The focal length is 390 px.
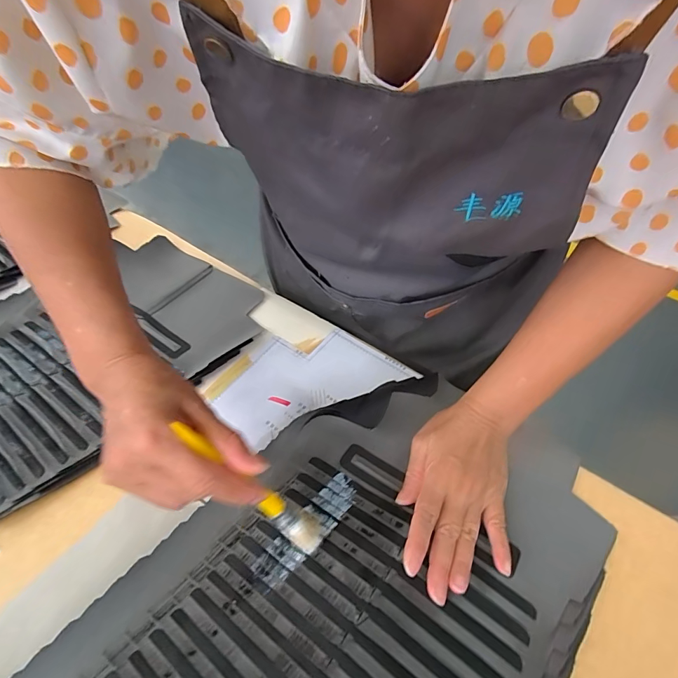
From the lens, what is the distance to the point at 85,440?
40.7cm

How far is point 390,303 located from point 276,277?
0.672 ft

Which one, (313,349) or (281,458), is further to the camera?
(313,349)

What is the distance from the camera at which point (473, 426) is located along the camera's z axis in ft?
1.191

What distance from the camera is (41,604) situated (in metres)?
0.318

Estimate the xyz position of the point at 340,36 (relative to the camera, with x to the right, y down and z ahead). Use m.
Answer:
(0.001, -0.146, 0.195)

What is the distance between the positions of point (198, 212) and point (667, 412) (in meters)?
2.152

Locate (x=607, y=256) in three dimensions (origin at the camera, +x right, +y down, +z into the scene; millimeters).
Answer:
(201, -61, 296)

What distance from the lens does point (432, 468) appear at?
0.350 metres

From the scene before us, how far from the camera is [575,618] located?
0.988ft

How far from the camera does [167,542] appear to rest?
0.335 m

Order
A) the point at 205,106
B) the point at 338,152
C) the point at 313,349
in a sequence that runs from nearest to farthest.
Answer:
the point at 338,152 → the point at 205,106 → the point at 313,349

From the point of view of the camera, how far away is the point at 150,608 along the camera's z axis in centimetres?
31.4

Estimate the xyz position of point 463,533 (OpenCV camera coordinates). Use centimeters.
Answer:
(10.5, 16.4, 32.8)

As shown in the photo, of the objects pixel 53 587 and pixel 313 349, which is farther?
pixel 313 349

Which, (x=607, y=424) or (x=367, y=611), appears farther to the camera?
(x=607, y=424)

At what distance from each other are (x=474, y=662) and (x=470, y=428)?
17.5 cm

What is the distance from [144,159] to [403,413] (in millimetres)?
348

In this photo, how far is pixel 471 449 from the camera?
1.171 ft

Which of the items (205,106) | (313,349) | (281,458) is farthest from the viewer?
(313,349)

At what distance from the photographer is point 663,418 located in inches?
70.89

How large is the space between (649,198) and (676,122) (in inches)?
1.58

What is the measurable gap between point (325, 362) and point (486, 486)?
221 millimetres
